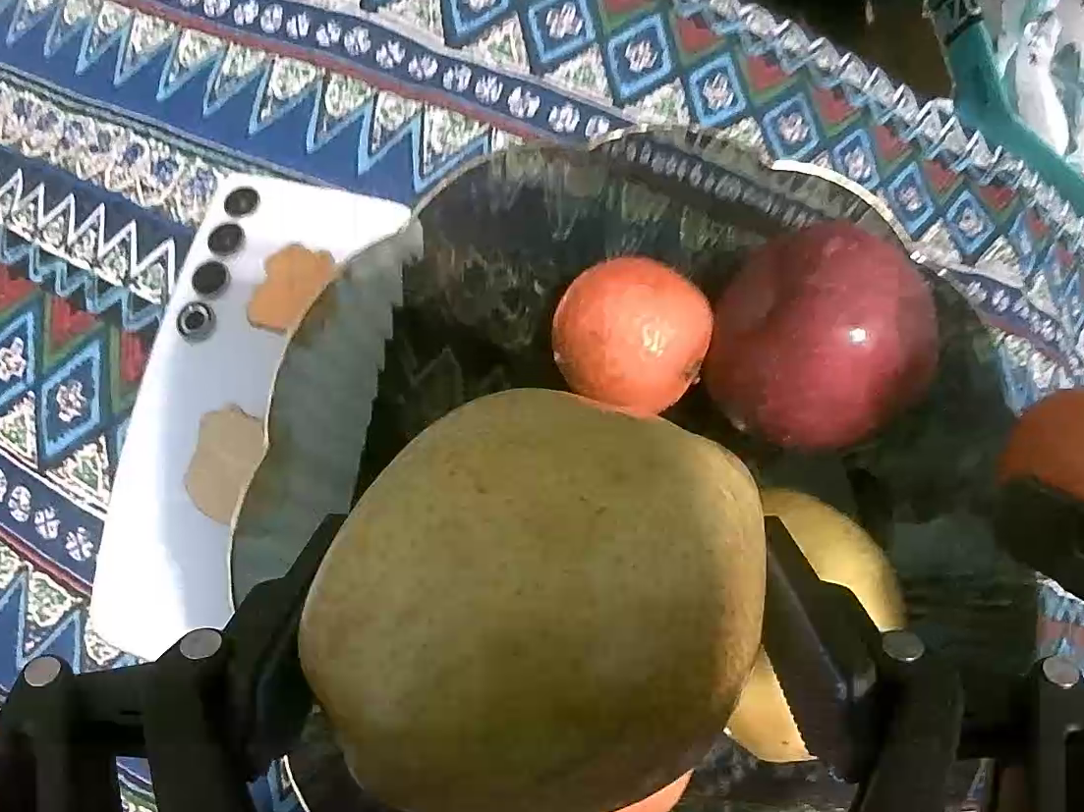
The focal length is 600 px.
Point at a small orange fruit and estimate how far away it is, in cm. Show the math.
Pixel: (632, 334)
Opposite edges: (556, 307), (704, 357)
Span in pixels = √((704 − 556)² + (357 − 307)²) = 156 px
Actual span ≈ 4.4 cm
Distance = focal length × actual span ÷ span in pixels = 600 × 4.4 ÷ 156 = 16.9 cm
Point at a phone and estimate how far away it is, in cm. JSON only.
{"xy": [199, 427], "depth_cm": 15.5}
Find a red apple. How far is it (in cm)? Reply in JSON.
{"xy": [824, 334], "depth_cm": 14.3}
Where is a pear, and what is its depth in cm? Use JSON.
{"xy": [534, 604], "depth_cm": 6.9}
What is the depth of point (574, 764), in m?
0.07
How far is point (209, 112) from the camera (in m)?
0.19
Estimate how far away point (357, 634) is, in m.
0.07
